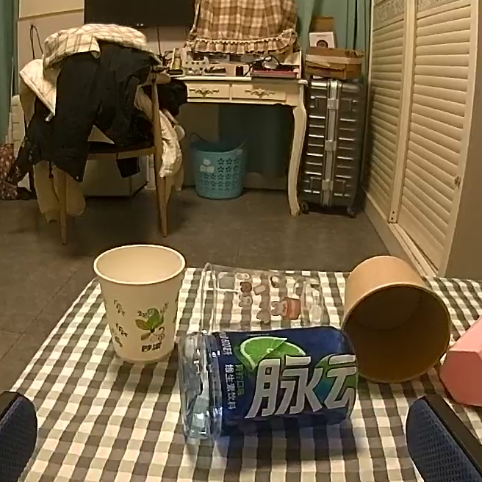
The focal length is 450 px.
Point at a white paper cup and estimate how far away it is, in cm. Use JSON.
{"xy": [133, 324], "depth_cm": 33.6}
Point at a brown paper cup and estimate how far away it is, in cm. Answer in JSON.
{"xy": [394, 321], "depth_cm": 36.9}
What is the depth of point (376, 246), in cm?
195.4
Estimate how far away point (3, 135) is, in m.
2.83
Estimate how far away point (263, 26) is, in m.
2.19
